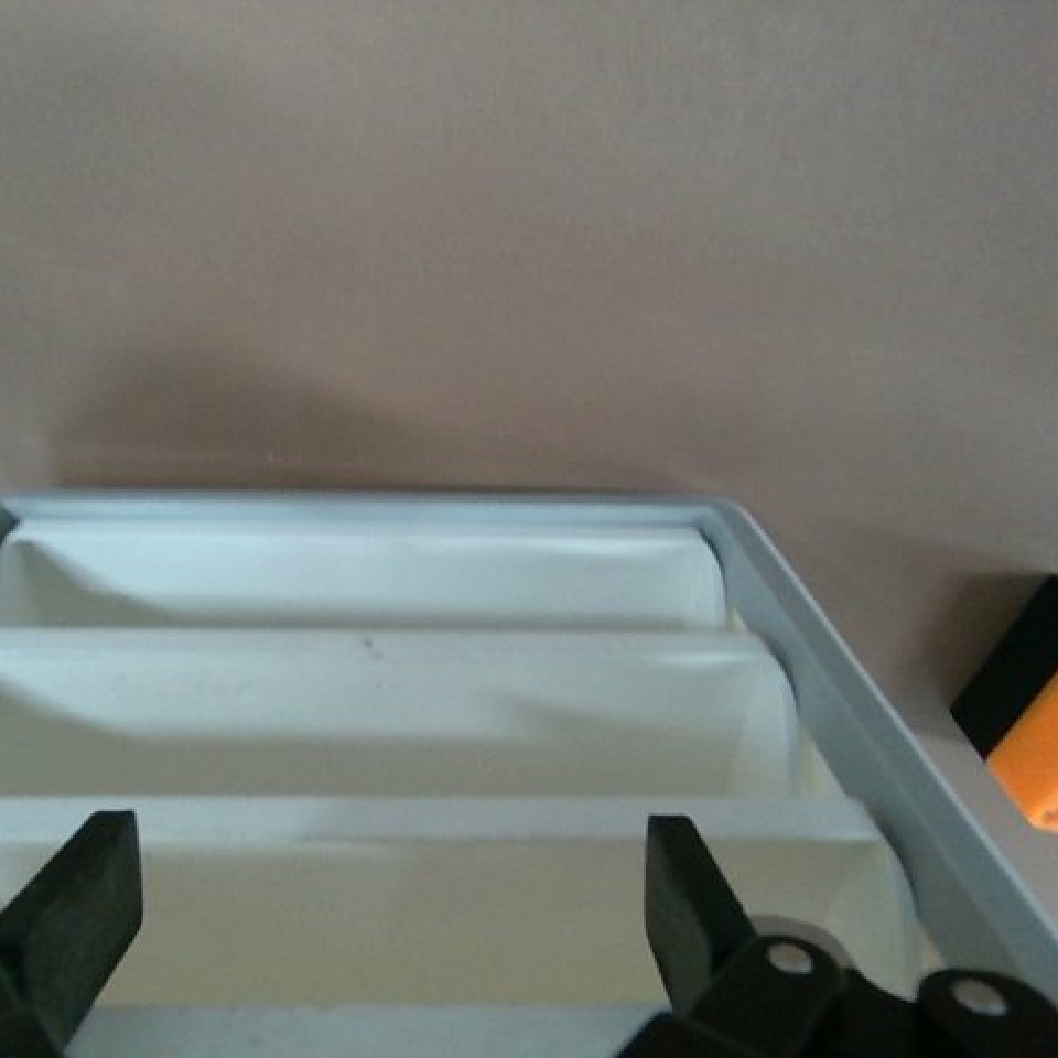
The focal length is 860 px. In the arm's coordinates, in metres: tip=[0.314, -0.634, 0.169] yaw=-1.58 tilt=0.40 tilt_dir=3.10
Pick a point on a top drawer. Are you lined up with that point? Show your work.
Top drawer: pixel (380, 832)
Where the gripper would land: (425, 483)
Offset right in the image ≈ -0.006 m
Offset up in the image ≈ -0.014 m
Image right, in the arm's axes = (cos(yaw), sin(yaw)) = (cos(-1.58), sin(-1.58)) = (-0.009, -1.000)
Image up, in the arm's axes = (-sin(yaw), cos(yaw)) = (1.000, -0.009)
Move = offset right * image right + offset up * image up = -0.006 * (-0.009, -1.000) + (-0.014) * (1.000, -0.009) = (-0.014, 0.006) m
Target = tip + move = (0.314, -0.634) + (-0.014, 0.006) = (0.300, -0.628) m
Length of the move = sqrt((-0.014)^2 + 0.006^2) = 0.015 m
Lined up (within 0.02 m)? 0.015 < 0.02, so yes
